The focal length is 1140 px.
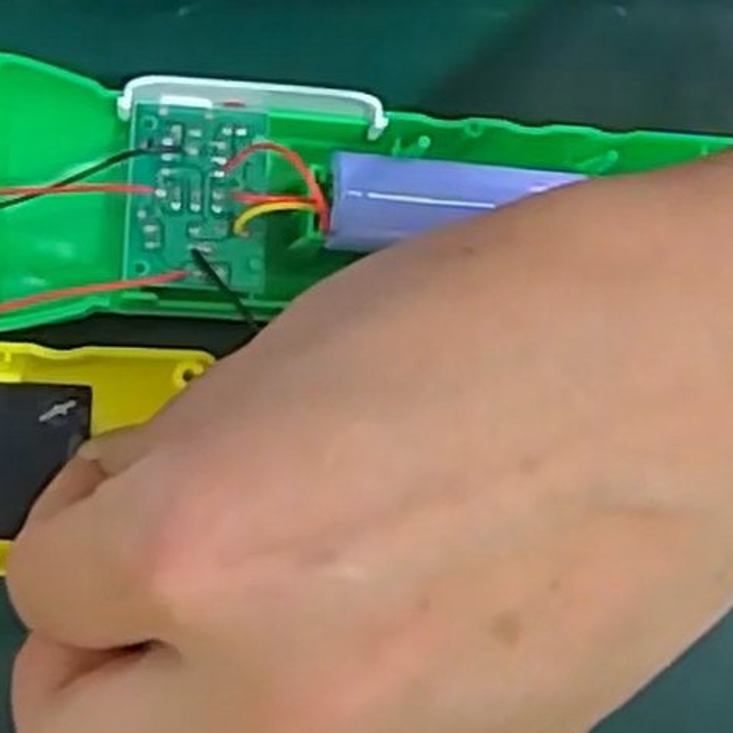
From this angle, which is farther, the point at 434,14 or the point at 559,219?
the point at 434,14

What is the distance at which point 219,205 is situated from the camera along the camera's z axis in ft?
0.686

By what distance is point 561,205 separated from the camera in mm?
154

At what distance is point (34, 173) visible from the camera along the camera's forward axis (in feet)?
0.741

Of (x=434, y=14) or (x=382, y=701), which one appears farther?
(x=434, y=14)

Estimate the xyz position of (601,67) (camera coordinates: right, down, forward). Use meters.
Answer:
(0.050, -0.065, 0.253)

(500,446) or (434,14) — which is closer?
(500,446)

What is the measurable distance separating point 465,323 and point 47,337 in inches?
3.76

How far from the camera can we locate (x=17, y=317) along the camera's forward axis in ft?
0.659

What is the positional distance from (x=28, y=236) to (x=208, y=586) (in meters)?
0.110

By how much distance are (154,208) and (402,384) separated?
8.2 centimetres

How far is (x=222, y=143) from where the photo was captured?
0.211 meters

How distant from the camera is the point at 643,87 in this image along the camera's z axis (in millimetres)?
253

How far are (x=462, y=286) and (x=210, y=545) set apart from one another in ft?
0.148

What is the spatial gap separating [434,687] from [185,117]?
0.115 m

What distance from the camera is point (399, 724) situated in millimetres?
150

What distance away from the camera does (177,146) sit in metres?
0.208

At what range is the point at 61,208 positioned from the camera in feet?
0.728

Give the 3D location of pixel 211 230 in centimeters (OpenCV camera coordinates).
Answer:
(-2.9, -2.5, 20.8)

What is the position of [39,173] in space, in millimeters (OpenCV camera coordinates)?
(-67, -40, 226)
